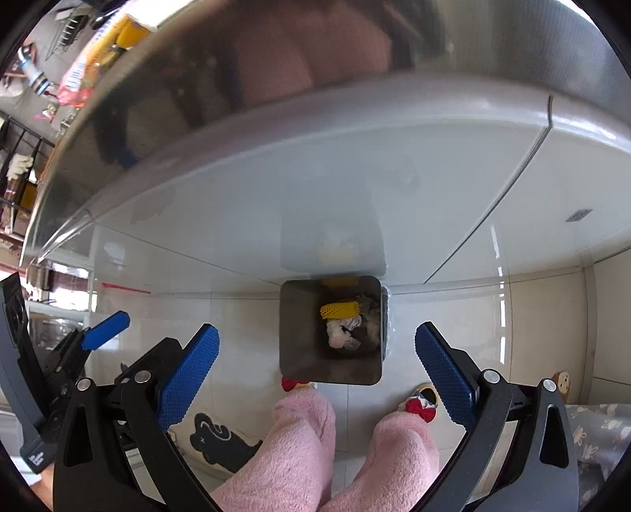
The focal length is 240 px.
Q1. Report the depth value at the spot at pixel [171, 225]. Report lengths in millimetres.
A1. 192 mm

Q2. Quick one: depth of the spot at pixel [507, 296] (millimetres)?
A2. 606 mm

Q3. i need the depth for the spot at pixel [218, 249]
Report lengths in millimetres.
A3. 283 mm

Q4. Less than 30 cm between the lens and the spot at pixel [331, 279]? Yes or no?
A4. no

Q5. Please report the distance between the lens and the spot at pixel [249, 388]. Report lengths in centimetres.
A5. 81.6 cm

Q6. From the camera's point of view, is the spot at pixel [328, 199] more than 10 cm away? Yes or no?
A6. yes

